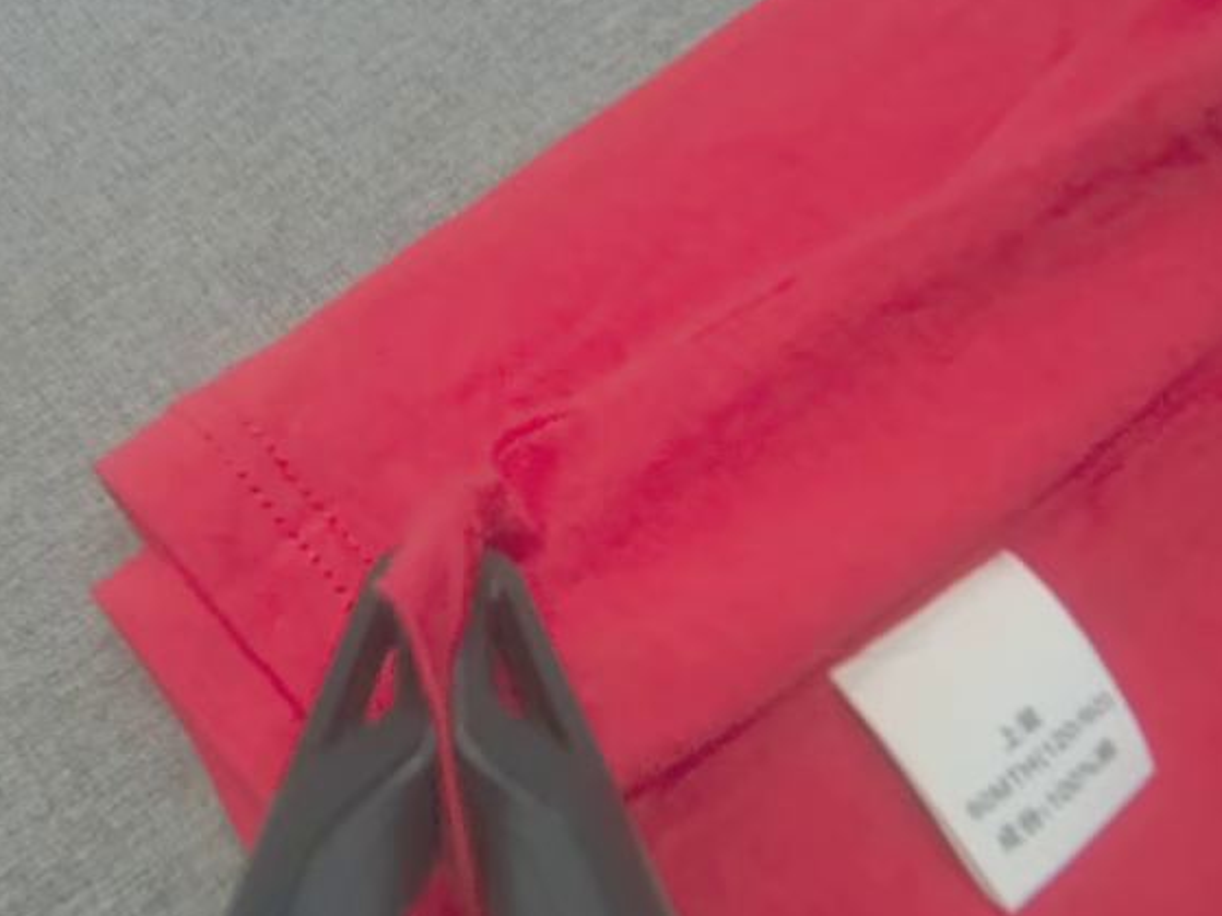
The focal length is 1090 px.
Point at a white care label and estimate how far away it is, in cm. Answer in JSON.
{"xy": [1000, 733], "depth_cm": 11.8}
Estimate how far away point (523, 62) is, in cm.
18.0
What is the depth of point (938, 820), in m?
0.117
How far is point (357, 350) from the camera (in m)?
0.143
